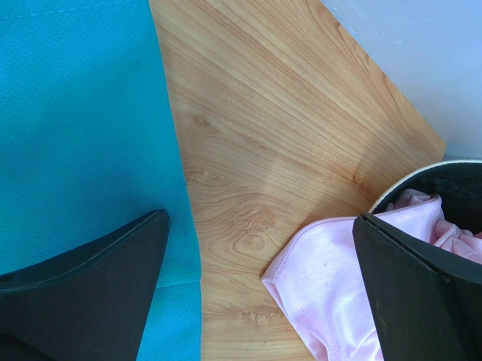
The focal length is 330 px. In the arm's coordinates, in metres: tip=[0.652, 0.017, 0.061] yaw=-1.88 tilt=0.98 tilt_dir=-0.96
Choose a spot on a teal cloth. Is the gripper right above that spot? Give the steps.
Teal cloth: pixel (62, 166)
Going straight down, the gripper lands at: (217, 204)
Offset right in the image: about -0.071 m
Offset up in the image: about 0.027 m
Image right, in the arm's axes = (cos(yaw), sin(yaw)) = (cos(-1.88), sin(-1.88)) = (-0.304, -0.953)
Image up, in the arm's axes = (-sin(yaw), cos(yaw)) = (0.953, -0.304)
Move = offset right * image right + offset up * image up = -0.071 * (-0.304, -0.953) + 0.027 * (0.953, -0.304) = (0.047, 0.059) m
Target = tip + move = (0.652, 0.017) + (0.047, 0.059) = (0.699, 0.076) m
Length of the move = sqrt(0.047^2 + 0.059^2) = 0.075 m
Lined up (within 0.02 m)? 0.075 >= 0.02, so no
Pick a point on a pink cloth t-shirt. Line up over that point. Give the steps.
Pink cloth t-shirt: pixel (312, 279)
Going straight down, the gripper lands at: (217, 204)
Offset right in the image: about 0.073 m
Offset up in the image: about -0.066 m
Image right, in the arm's axes = (cos(yaw), sin(yaw)) = (cos(-1.88), sin(-1.88)) = (-0.304, -0.953)
Image up, in the arm's axes = (-sin(yaw), cos(yaw)) = (0.953, -0.304)
Move = offset right * image right + offset up * image up = 0.073 * (-0.304, -0.953) + (-0.066) * (0.953, -0.304) = (-0.085, -0.050) m
Target = tip + move = (0.652, 0.017) + (-0.085, -0.050) = (0.567, -0.033) m
Length of the move = sqrt((-0.085)^2 + (-0.050)^2) = 0.099 m
Lined up before the move (within 0.02 m)? 0.099 >= 0.02, so no
